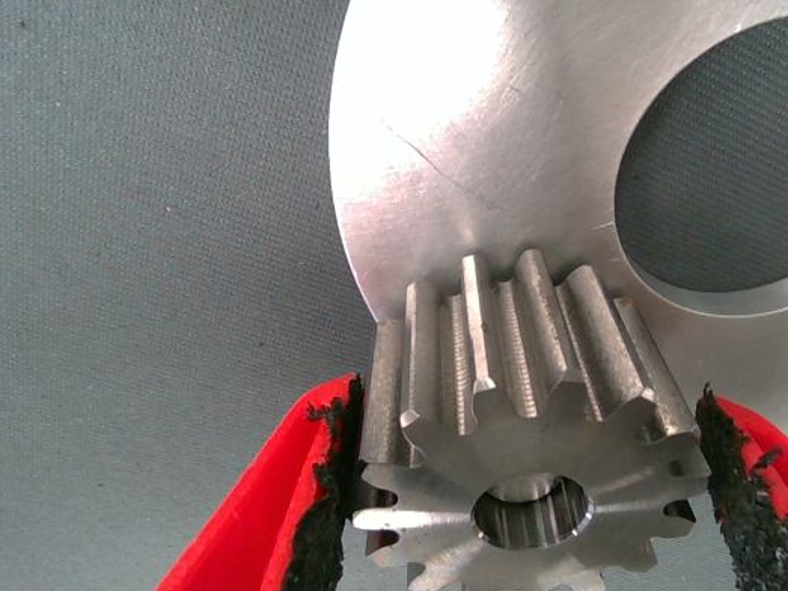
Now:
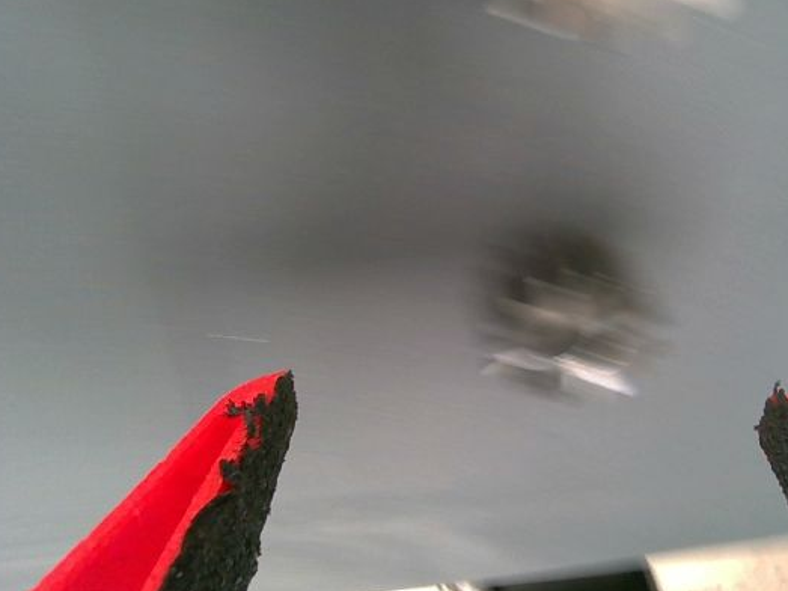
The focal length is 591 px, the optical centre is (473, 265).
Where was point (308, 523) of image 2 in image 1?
out of view
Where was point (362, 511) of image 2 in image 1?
out of view
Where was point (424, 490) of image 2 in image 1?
out of view
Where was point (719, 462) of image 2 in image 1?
out of view
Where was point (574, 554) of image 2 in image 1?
out of view
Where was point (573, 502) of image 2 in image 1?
out of view
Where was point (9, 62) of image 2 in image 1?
out of view
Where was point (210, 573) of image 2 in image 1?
on the gripper
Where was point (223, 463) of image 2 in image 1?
on the gripper
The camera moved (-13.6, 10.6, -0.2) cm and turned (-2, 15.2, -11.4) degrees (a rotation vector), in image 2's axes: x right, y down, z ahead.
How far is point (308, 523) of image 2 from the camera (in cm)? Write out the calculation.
In image 1: out of view, so can't triangulate
Depth: about 21.8 cm
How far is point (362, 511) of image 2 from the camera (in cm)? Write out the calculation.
In image 1: out of view, so can't triangulate
Depth: about 21.9 cm
